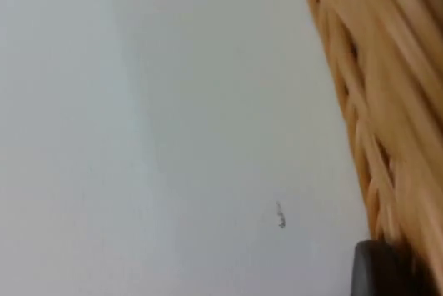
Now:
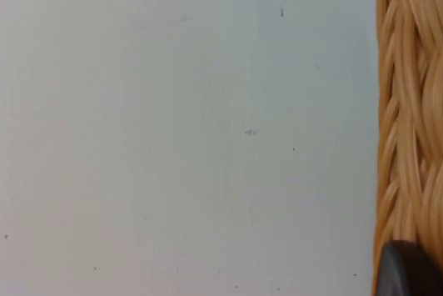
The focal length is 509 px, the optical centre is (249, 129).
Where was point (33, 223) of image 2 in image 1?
out of view
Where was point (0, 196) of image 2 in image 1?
out of view
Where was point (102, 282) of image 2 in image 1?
out of view
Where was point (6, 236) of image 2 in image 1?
out of view
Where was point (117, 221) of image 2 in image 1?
out of view
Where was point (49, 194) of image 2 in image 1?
out of view
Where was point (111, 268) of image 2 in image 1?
out of view
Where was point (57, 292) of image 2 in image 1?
out of view
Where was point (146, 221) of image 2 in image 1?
out of view
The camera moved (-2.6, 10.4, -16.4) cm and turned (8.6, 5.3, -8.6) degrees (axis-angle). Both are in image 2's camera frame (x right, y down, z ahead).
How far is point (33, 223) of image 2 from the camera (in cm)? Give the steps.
Match in image 1: out of view, so can't triangulate
Depth ≈ 22.3 cm
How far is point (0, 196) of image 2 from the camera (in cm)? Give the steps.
Match in image 1: out of view, so can't triangulate
Depth ≈ 22.0 cm
